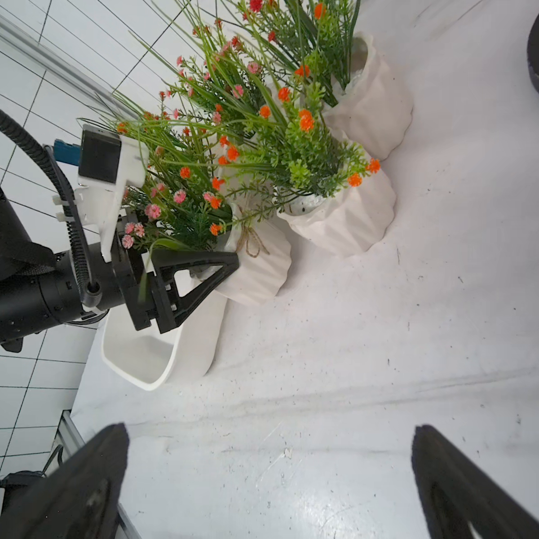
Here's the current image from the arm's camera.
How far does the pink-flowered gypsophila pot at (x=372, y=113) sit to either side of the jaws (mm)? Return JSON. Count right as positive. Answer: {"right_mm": 88}
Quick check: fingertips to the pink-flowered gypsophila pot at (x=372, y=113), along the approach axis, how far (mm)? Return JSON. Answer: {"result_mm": 230}
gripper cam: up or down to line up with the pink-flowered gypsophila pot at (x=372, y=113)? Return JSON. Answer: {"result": "up"}
